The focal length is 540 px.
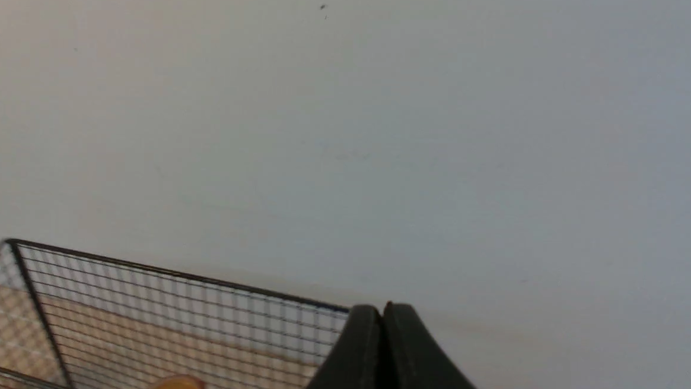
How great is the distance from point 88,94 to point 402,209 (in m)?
0.344

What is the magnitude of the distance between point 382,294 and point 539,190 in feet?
0.664

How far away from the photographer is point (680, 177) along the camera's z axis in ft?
1.331

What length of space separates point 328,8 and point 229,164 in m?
0.197

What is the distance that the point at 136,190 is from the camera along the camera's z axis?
0.618 metres

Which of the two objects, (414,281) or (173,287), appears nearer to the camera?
(414,281)

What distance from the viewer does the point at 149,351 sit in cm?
68.1

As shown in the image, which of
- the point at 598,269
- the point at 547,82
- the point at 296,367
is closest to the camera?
the point at 547,82

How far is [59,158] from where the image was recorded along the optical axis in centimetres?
63.6

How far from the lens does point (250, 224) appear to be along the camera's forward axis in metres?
0.581

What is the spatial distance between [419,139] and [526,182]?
97 millimetres

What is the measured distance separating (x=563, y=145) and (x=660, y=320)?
0.650ft

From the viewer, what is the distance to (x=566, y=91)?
0.400 m

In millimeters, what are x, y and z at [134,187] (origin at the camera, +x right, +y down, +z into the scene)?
(-238, -7, 618)

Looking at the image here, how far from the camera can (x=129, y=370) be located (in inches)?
25.92

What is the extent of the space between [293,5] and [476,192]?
0.218m

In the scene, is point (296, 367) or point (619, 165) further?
point (296, 367)

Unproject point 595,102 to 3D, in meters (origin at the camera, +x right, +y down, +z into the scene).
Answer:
(0.186, -0.068, 0.397)

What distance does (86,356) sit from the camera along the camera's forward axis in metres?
0.688

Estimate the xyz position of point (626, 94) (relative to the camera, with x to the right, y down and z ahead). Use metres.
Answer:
(0.204, -0.072, 0.387)

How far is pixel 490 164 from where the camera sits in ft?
1.474

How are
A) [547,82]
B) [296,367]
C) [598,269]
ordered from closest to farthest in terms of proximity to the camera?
1. [547,82]
2. [598,269]
3. [296,367]

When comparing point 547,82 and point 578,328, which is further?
point 578,328
